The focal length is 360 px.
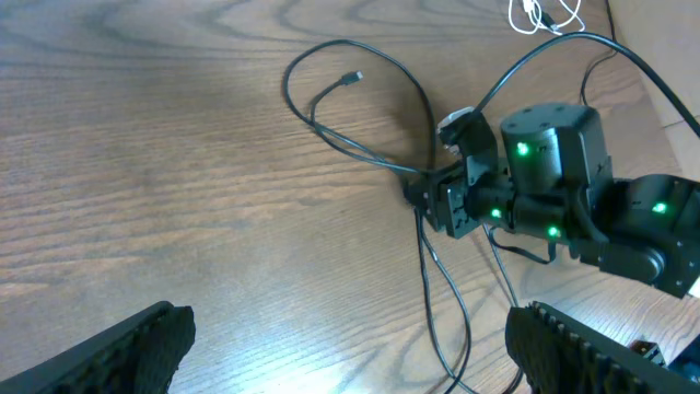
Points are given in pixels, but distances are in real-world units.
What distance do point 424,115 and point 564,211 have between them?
0.263 metres

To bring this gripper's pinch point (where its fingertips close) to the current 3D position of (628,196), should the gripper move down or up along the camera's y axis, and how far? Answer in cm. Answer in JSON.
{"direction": "up", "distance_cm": 3.4}

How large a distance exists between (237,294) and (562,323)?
34.2cm

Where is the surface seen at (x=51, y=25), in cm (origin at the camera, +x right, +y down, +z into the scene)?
(-30.0, -17.1, 35.2)

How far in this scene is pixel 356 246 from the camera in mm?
431

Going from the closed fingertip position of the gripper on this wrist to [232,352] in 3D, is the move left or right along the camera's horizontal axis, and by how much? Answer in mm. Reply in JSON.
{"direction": "left", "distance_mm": 119}

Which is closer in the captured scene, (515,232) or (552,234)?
(552,234)

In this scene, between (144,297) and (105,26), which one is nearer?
(144,297)

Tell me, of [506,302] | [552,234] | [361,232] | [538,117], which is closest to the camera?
[538,117]

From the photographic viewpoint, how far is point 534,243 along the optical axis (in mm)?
550

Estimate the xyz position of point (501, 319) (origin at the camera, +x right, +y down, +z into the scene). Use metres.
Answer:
(0.208, 0.170, 0.494)

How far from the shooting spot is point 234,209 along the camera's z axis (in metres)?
0.384

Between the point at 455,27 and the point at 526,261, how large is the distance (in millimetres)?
391

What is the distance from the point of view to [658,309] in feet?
2.097

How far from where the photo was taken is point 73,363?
62 millimetres

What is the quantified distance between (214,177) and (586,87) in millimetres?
718

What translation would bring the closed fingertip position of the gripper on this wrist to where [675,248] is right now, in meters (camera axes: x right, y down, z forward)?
(0.227, 0.002, 0.151)

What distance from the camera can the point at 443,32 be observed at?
0.571 metres

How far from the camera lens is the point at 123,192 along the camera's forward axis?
0.345 meters

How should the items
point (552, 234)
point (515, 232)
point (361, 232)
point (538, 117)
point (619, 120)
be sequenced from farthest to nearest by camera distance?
point (619, 120) → point (361, 232) → point (515, 232) → point (552, 234) → point (538, 117)

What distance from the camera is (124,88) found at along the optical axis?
1.200ft

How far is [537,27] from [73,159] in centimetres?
76.0

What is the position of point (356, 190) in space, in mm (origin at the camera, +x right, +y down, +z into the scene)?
(4, -8, 447)

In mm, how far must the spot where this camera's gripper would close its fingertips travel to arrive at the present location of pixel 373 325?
344

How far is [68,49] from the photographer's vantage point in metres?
0.353

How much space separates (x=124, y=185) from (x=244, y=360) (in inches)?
8.30

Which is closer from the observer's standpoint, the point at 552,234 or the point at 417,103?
the point at 552,234
